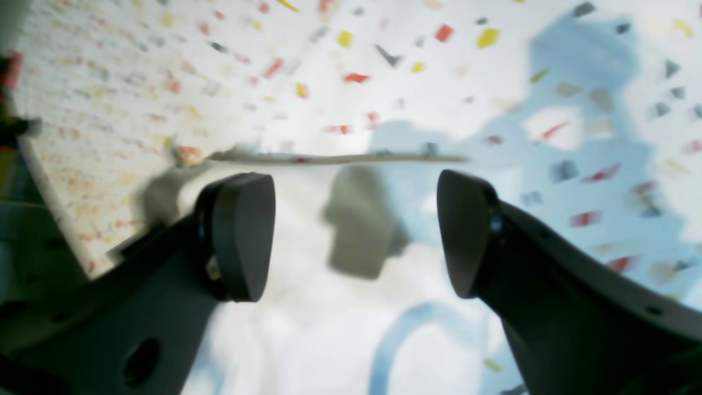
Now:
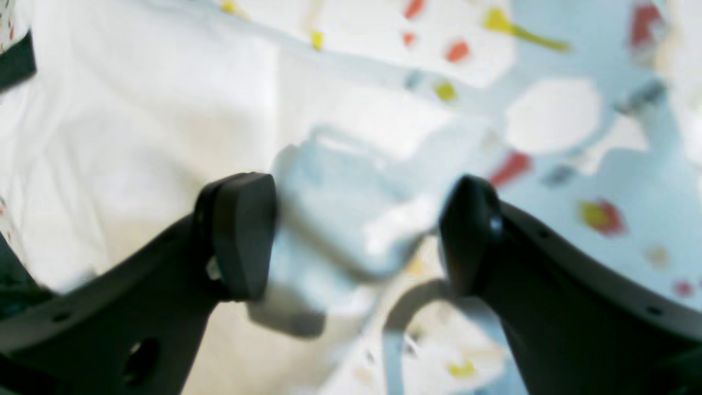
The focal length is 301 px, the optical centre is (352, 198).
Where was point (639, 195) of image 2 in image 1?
out of view
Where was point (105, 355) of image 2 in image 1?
on the gripper
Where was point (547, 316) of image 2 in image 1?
on the gripper
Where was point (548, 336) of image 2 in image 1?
on the gripper
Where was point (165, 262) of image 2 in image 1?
on the gripper
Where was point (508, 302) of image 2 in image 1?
on the gripper
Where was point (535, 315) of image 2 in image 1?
on the gripper
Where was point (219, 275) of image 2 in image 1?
on the gripper
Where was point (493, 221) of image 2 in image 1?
on the gripper
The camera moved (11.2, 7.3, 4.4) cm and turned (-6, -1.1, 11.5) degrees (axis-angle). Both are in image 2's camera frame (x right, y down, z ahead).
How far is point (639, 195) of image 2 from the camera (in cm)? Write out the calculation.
In image 1: out of view, so can't triangulate
Estimated depth: about 8.6 cm
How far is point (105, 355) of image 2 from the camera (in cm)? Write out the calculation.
In image 1: it moves with the camera, so can't triangulate
Estimated depth: about 5.2 cm
